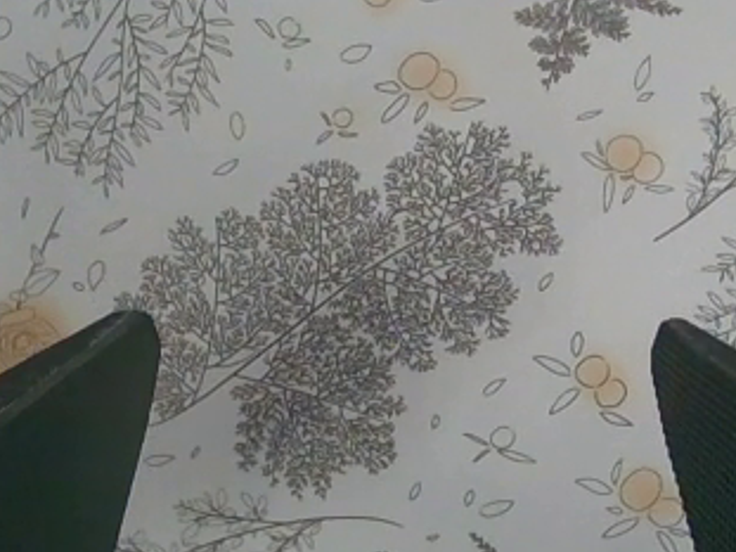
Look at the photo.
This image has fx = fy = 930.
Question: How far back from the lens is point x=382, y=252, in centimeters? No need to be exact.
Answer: 26

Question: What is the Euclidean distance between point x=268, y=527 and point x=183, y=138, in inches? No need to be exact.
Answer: 5

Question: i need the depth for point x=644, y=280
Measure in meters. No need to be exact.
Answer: 0.25

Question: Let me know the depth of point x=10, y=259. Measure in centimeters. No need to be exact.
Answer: 27

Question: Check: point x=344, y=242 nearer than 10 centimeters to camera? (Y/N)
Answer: N

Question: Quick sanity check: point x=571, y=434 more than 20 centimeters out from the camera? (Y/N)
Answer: Y

